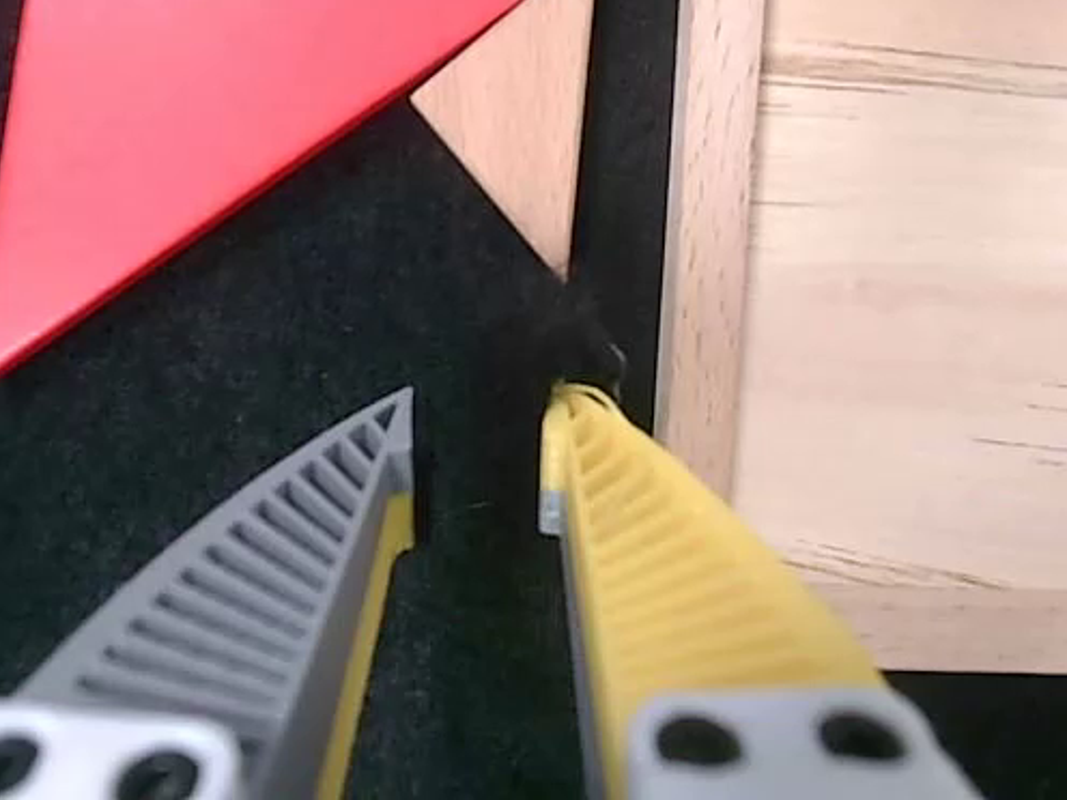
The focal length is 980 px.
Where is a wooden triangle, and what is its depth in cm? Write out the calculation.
Pixel: (521, 125)
Edge pixels: (414, 93), (583, 109)
Size in pixels = sqrt((583 - 414)**2 + (109 - 93)**2) = 170 px
Actual size ~ 2.4 cm
Distance from the camera = focal length * actual size / size in pixels = 980 * 2.4 / 170 = 13.8 cm
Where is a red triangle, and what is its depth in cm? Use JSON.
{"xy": [177, 112], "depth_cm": 13.2}
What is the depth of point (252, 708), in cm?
7.7
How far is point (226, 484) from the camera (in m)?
0.144
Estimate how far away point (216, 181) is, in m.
0.133
